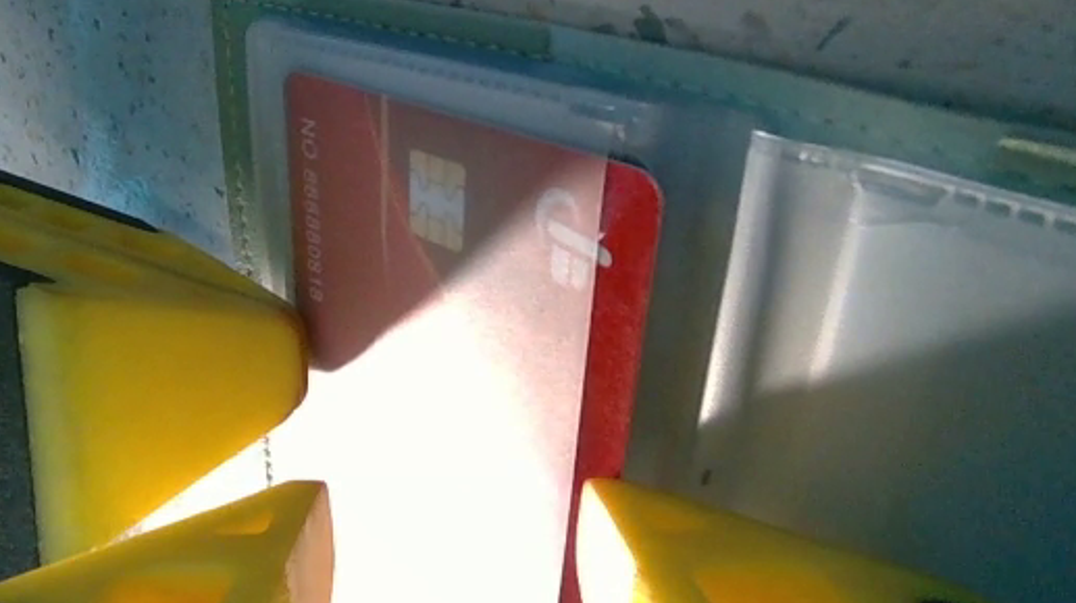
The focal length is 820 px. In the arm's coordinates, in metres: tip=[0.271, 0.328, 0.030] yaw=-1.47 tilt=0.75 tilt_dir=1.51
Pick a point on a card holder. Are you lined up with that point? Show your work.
Card holder: pixel (400, 28)
Going straight down, the gripper lands at: (500, 487)
Error right in the picture ≈ -0.026 m
Error up in the picture ≈ 0.052 m
Picture right, in the arm's axes = (cos(yaw), sin(yaw)) = (cos(-1.47), sin(-1.47)) = (0.101, -0.995)
Picture up, in the arm's axes = (-sin(yaw), cos(yaw)) = (0.995, 0.101)
Move = error right × picture right + error up × picture up = -0.026 × (0.101, -0.995) + 0.052 × (0.995, 0.101) = (0.049, 0.031) m
New position = tip + move = (0.271, 0.328) + (0.049, 0.031) = (0.320, 0.359) m
Distance to move = √(0.049² + 0.031²) = 0.058 m
Lined up (within 0.02 m)? 0.058 ≥ 0.02, so no
